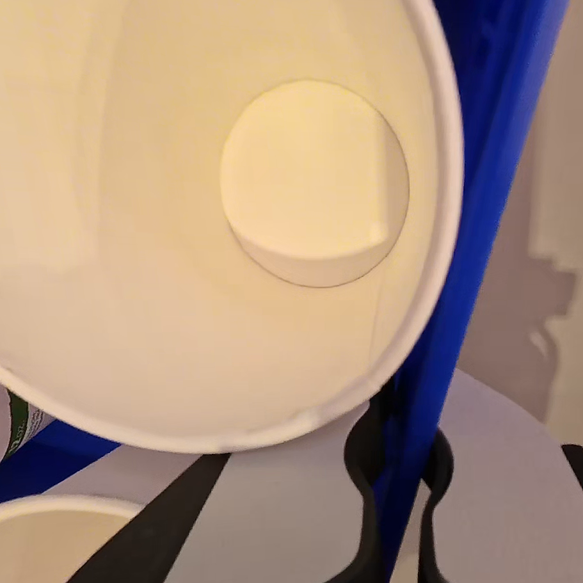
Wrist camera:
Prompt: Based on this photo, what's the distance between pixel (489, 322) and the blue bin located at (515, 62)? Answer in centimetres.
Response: The distance from pixel (489, 322) to the blue bin located at (515, 62) is 12.0 centimetres.

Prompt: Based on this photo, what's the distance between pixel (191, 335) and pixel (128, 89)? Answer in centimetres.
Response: The distance from pixel (191, 335) to pixel (128, 89) is 5.2 centimetres.

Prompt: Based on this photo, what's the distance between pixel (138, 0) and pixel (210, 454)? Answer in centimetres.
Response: The distance from pixel (138, 0) to pixel (210, 454) is 8.2 centimetres.

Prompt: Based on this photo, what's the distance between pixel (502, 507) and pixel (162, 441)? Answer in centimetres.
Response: The distance from pixel (502, 507) to pixel (162, 441) is 5.9 centimetres.

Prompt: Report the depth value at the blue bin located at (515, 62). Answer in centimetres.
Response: The blue bin located at (515, 62) sits 7.7 centimetres from the camera.

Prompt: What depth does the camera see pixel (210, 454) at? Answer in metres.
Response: The z-distance from the camera to pixel (210, 454) is 0.092 metres.

